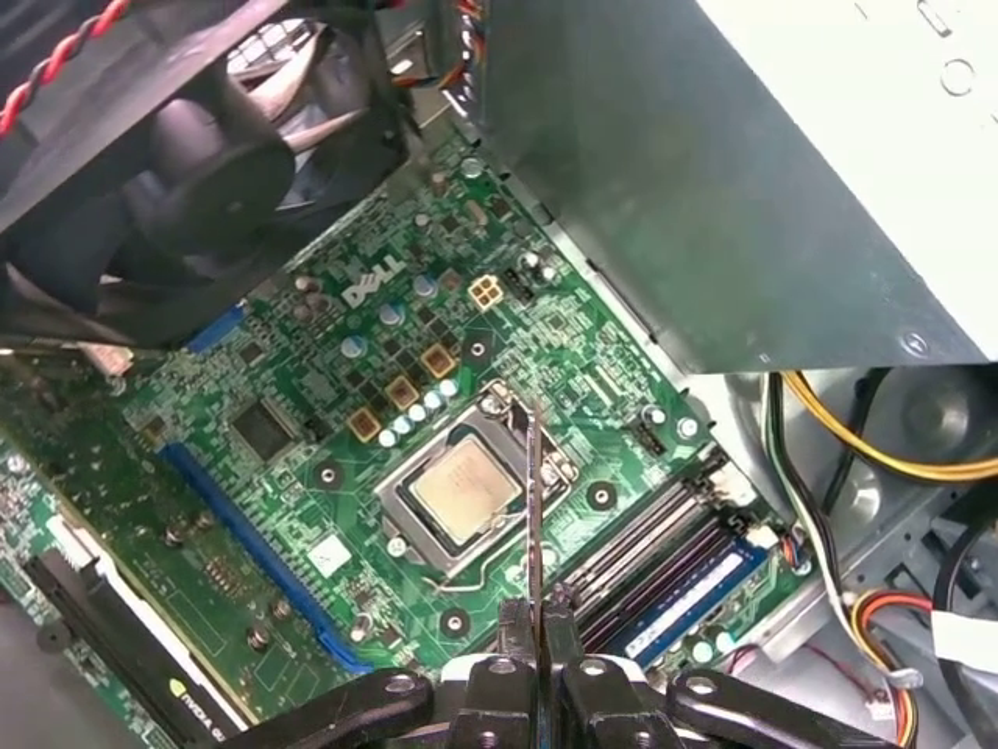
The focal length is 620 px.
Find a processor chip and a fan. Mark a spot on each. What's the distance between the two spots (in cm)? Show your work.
Processor chip: pixel (465, 487), depth ≈ 23.4 cm
Fan: pixel (206, 156), depth ≈ 12.3 cm
Gap in the image plane ≈ 9.7 cm
Depth gap = 23.4 − 12.3 = 11.1 cm
Straight-line distance = √(gap in the image plane² + depth gap²) = √(9.7² + 11.1²) = 14.7 cm
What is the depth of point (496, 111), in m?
0.219
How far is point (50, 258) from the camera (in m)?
0.124
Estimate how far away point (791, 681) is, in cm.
26.1
